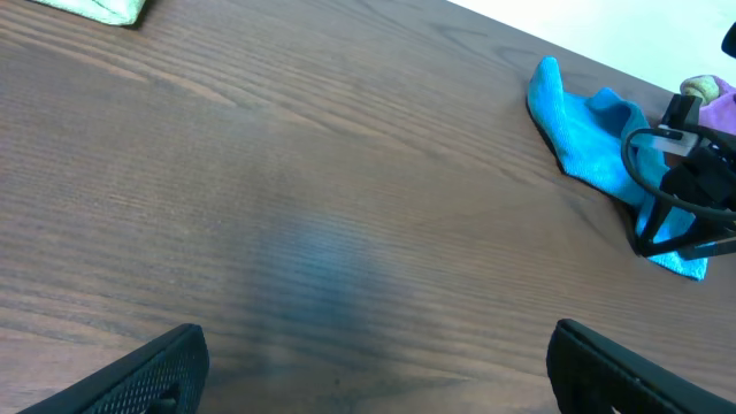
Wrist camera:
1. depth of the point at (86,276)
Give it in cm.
18.6 centimeters
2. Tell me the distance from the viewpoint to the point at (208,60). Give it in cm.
30.5 centimeters
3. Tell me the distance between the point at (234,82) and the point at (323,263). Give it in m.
0.171 meters
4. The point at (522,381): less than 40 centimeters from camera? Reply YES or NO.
YES
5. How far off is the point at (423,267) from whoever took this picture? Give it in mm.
262 millimeters
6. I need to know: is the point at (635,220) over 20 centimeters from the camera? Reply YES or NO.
YES
